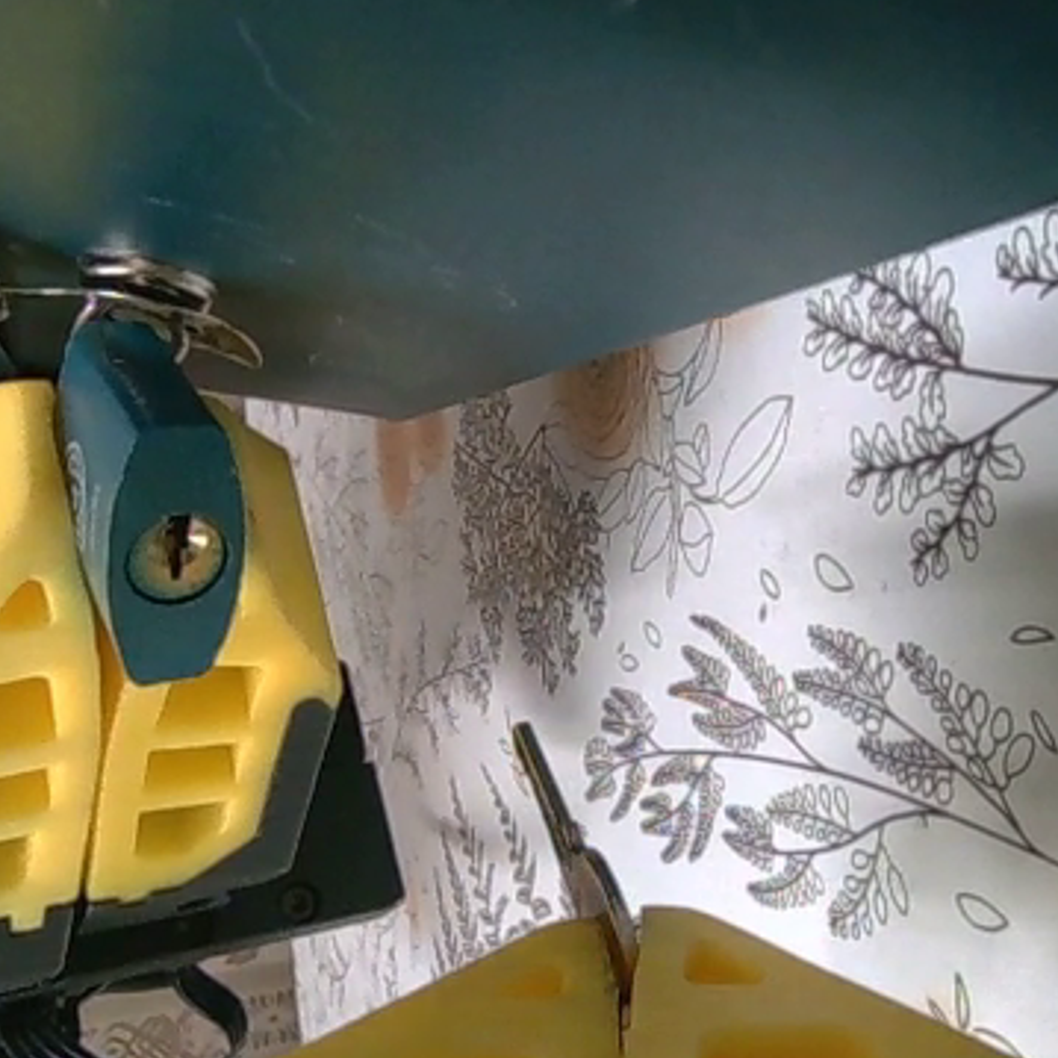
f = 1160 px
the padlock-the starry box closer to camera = starry box
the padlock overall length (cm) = 3.2
